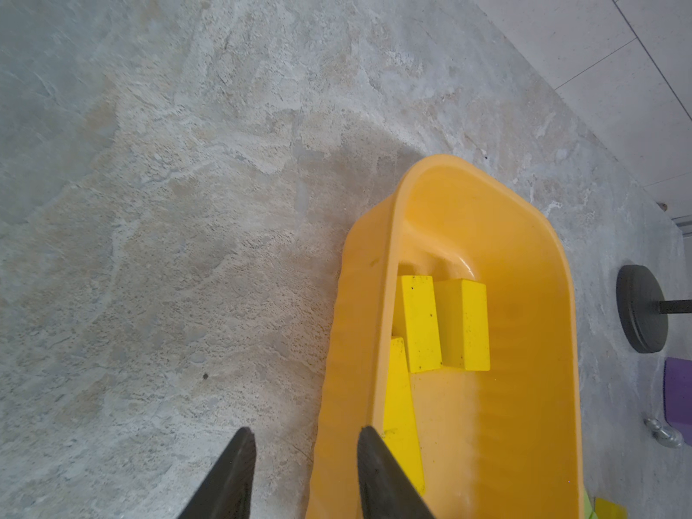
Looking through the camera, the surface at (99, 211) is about twelve centimetres away.
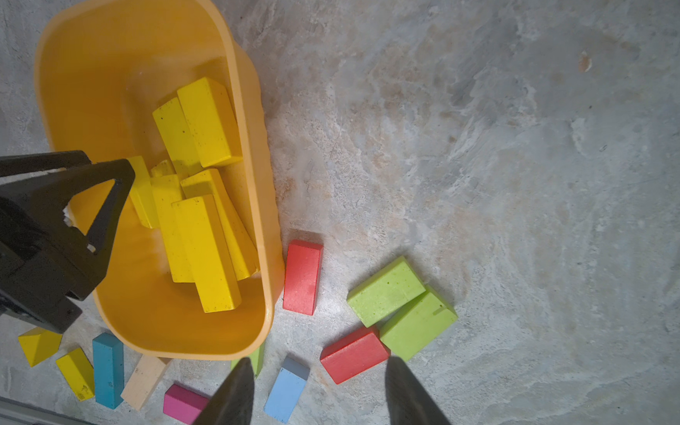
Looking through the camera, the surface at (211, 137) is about twenty centimetres away.
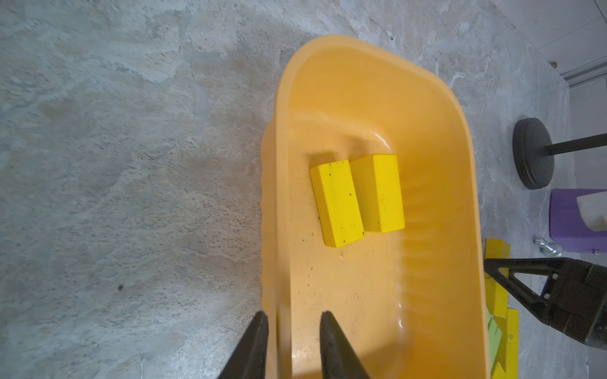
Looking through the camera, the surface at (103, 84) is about twelve centimetres away.
